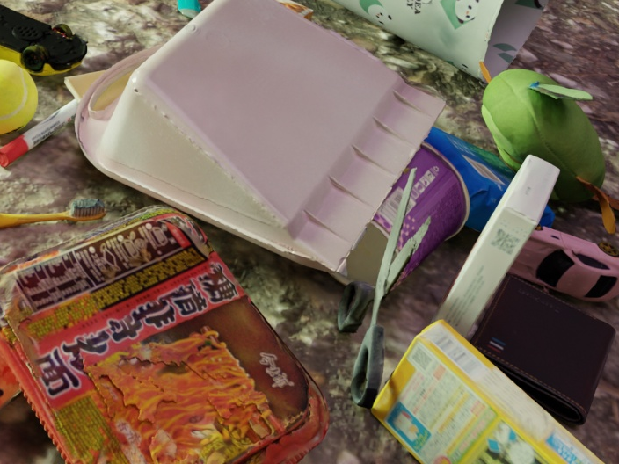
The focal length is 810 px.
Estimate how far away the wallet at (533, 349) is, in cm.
64.9
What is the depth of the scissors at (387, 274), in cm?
55.2
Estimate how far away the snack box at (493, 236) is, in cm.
59.7
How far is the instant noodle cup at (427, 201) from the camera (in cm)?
66.1
